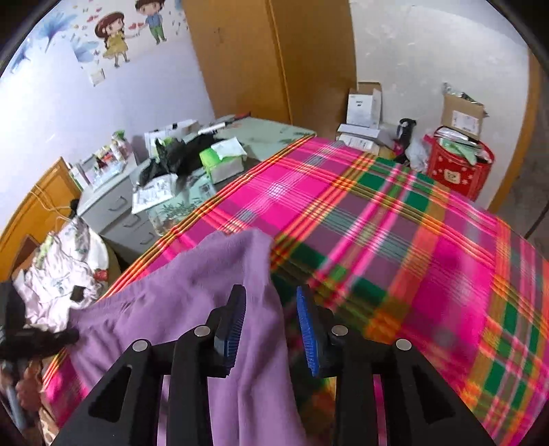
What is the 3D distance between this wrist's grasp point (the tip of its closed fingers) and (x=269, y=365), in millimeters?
55

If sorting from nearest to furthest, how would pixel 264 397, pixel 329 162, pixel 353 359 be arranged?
1. pixel 353 359
2. pixel 264 397
3. pixel 329 162

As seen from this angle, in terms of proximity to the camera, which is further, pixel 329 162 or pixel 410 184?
pixel 329 162

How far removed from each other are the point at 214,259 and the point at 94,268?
0.914 m

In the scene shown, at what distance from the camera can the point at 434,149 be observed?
642mm

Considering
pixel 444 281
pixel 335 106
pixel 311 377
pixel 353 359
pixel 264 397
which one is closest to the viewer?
pixel 353 359

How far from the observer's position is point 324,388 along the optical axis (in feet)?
0.456

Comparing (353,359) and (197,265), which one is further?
(197,265)

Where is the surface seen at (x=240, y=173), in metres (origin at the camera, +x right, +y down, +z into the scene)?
(-0.092, -0.173, 0.570)

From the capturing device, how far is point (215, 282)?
18.3 cm

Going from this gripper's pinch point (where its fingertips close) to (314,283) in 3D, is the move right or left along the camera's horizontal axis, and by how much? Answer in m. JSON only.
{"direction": "right", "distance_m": 0.039}

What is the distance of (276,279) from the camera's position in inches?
8.49

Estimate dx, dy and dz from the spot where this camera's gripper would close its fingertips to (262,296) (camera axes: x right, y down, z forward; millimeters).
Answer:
(-10, 10, 28)

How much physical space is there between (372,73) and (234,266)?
1236 mm

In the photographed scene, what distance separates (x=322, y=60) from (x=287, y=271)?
3.268 ft

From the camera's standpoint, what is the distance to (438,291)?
166 mm

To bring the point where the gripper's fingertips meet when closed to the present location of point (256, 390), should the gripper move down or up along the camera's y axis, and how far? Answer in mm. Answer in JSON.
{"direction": "down", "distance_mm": 71}

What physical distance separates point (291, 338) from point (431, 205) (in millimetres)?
255

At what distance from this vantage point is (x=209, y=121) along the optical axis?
1.340 meters

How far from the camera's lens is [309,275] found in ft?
0.692

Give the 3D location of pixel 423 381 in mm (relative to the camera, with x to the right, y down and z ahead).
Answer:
(52, 51, 46)

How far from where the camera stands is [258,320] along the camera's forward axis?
0.147m

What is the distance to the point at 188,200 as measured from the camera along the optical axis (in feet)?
1.760

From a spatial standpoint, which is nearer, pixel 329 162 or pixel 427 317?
pixel 427 317

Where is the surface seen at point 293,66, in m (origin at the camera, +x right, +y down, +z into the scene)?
(0.079, -0.688, 0.659)

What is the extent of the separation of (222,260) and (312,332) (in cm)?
12.6

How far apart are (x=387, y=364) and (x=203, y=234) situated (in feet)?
0.849
